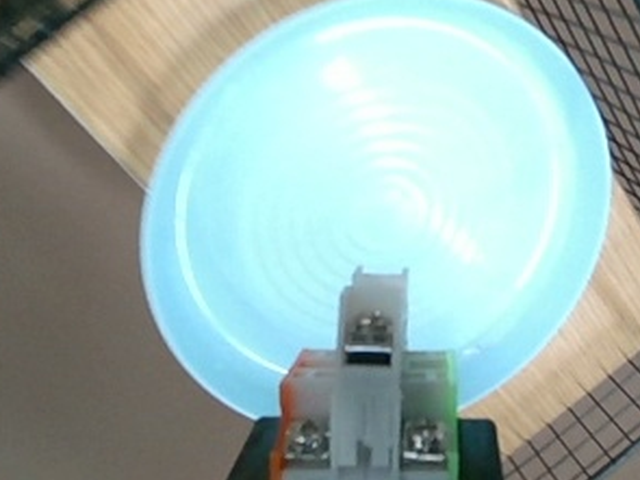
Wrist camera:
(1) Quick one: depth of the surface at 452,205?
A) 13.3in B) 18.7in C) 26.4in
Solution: A
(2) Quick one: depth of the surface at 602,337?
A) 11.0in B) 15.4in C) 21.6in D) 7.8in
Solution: B
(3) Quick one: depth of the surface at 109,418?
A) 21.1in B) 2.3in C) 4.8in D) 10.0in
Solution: A
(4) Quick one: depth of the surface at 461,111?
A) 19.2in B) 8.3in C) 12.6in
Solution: C
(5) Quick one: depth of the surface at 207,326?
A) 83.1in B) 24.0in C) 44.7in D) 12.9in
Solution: D
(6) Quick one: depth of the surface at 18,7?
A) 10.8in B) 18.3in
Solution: A
